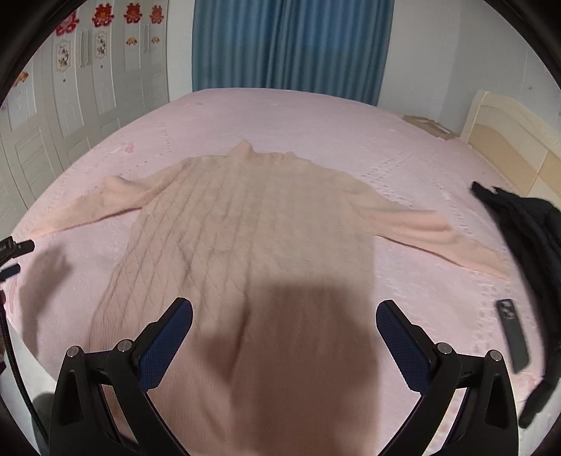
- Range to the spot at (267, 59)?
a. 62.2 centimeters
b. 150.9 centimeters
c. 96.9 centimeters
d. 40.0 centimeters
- b.
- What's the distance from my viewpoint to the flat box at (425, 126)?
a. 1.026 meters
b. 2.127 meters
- a.
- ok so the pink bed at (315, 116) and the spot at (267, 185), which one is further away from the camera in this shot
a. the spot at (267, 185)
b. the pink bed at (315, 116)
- b.
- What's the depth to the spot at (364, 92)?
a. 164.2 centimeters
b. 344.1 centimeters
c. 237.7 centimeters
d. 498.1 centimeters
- a.
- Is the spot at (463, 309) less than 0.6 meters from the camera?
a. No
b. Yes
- b.
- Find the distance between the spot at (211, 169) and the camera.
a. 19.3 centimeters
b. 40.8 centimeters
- b.
